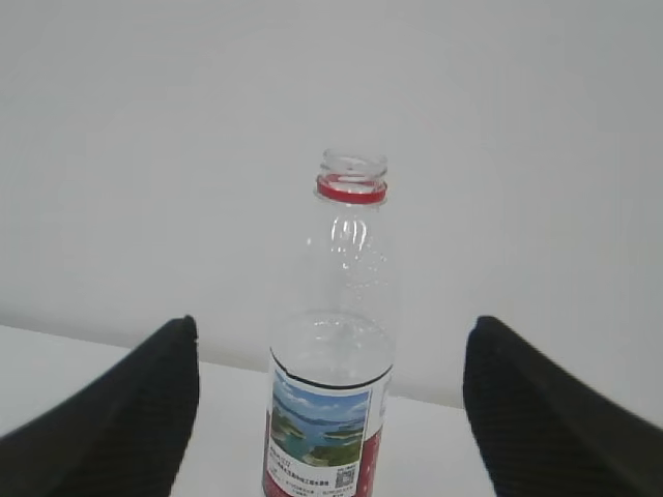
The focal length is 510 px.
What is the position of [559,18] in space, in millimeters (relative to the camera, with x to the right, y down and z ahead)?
(136, -127, 308)

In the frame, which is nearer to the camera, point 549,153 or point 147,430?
point 147,430

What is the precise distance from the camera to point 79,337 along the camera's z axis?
462 millimetres

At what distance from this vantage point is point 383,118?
1.141 ft

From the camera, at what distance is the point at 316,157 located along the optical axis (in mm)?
365

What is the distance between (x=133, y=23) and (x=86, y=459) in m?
0.341

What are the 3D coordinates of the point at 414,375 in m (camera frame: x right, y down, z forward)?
(0.067, 0.120, 0.418)

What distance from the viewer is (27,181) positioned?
1.344ft

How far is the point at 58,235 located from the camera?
0.425m

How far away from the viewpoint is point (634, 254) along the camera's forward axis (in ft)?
1.161

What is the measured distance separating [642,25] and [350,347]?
0.257 meters

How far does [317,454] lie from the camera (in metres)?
0.245

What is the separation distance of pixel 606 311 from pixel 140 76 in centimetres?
37.4

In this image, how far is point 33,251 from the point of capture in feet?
1.428

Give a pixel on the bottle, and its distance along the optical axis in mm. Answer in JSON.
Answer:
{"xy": [334, 353], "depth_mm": 239}

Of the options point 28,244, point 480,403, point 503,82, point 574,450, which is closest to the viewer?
point 574,450

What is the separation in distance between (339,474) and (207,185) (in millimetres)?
227

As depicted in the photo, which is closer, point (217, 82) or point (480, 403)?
point (480, 403)
